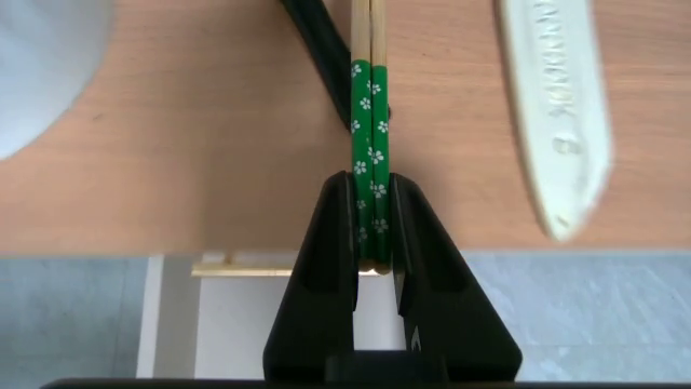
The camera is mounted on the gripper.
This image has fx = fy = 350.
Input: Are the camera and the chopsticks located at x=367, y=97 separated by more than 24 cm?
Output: No
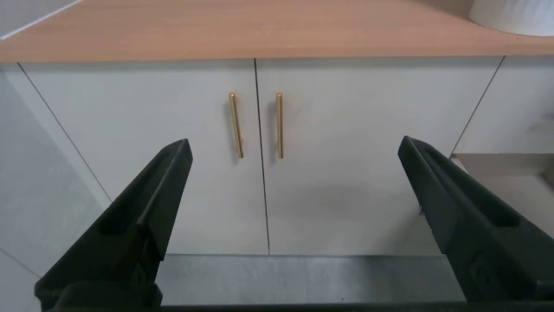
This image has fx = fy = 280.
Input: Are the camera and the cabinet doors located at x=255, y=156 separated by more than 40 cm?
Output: Yes
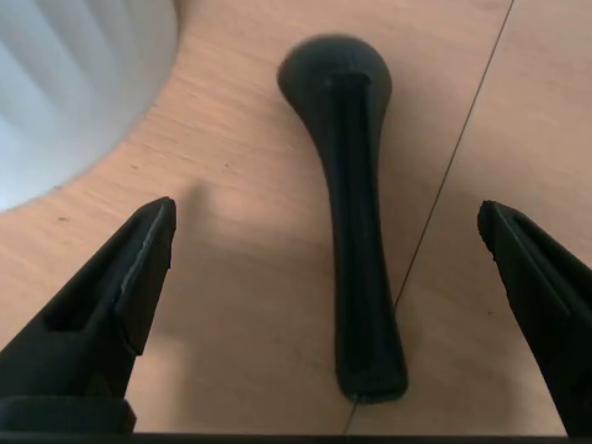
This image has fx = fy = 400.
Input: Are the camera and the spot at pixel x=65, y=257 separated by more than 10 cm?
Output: Yes
